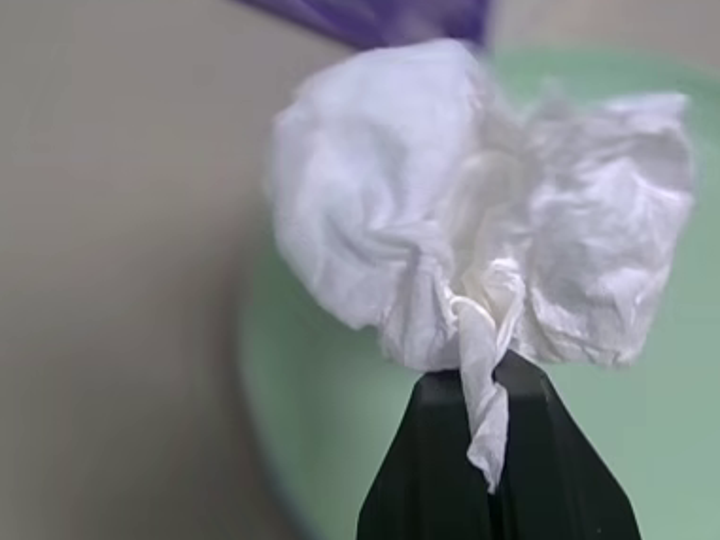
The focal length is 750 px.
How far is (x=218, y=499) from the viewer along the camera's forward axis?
18.5cm

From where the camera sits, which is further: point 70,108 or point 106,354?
point 70,108

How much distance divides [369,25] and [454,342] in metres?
0.194

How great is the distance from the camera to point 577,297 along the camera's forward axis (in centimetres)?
11.8

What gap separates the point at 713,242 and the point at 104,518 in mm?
187

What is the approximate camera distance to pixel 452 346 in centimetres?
11.4

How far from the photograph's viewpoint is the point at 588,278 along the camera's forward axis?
0.117m

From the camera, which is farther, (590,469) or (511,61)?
(511,61)

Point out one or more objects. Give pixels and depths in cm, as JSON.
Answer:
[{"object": "crumpled white tissue", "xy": [473, 204], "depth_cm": 12.2}]

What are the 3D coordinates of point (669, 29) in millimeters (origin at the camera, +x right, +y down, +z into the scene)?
(122, -95, 289)

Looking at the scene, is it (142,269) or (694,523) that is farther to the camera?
(142,269)

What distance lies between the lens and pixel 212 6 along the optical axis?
0.293 meters

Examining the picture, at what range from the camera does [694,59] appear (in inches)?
11.01

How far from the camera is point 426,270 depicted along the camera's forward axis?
0.381ft

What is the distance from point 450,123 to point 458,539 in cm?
6.8

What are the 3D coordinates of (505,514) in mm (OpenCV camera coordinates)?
(18, 31, 90)

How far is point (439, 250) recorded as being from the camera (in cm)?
11.7

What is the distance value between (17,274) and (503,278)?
161 mm
